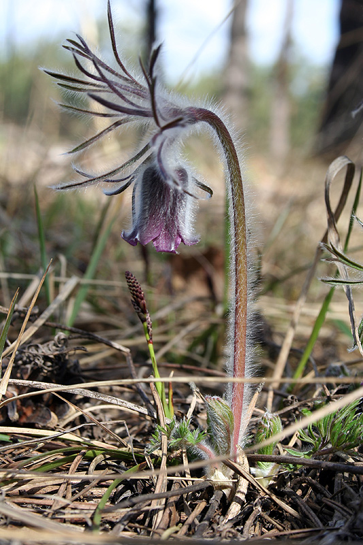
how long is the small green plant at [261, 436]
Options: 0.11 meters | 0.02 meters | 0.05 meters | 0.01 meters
0.02 meters
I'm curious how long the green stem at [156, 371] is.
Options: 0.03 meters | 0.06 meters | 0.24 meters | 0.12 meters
0.03 meters
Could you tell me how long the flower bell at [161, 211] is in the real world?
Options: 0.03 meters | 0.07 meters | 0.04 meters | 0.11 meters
0.03 meters
